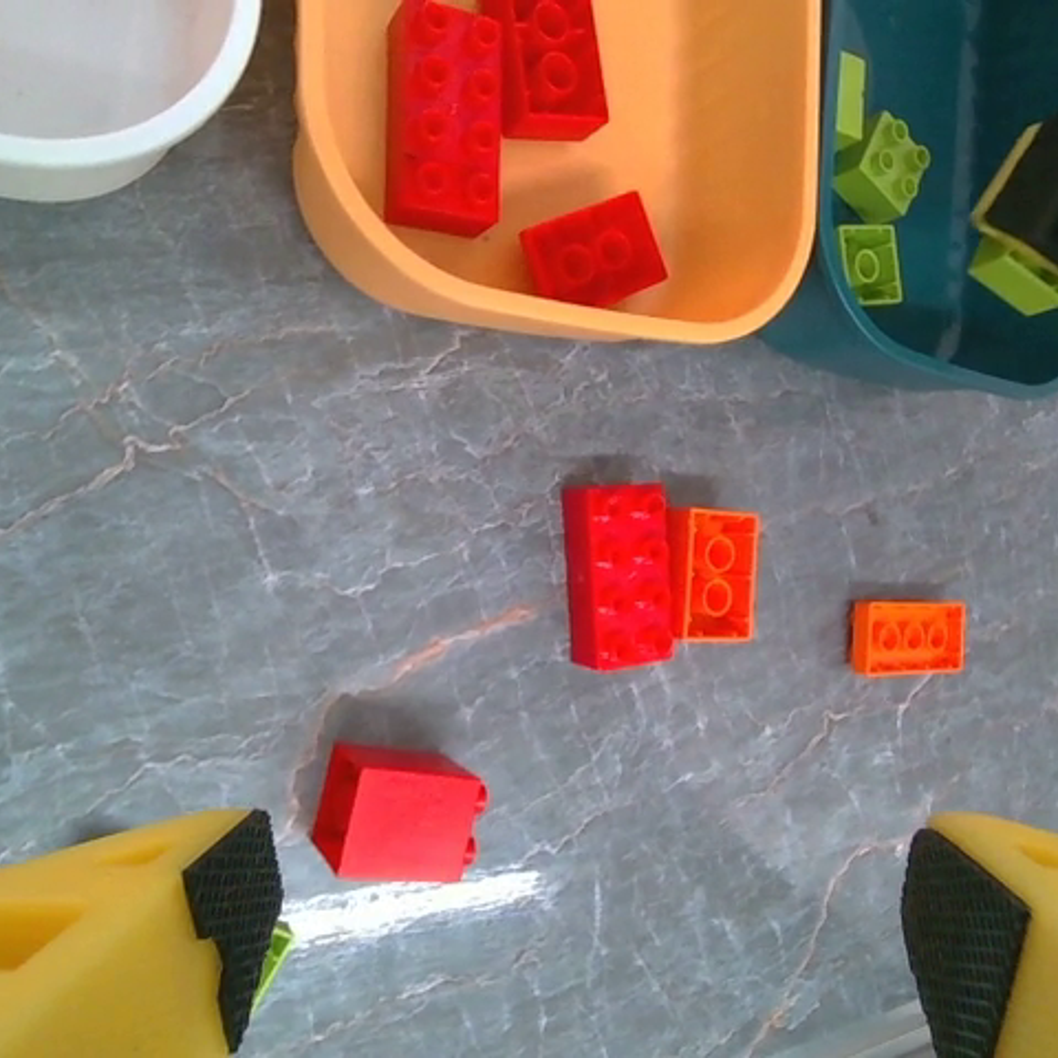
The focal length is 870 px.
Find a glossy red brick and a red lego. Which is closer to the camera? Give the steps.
Glossy red brick: pixel (618, 530), depth: about 29.9 cm
Red lego: pixel (446, 67), depth: about 25.9 cm
Comparison: 25.9 < 29.9
Closer to the camera: red lego
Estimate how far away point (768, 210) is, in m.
0.290
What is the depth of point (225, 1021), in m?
0.082
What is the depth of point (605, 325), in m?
0.242
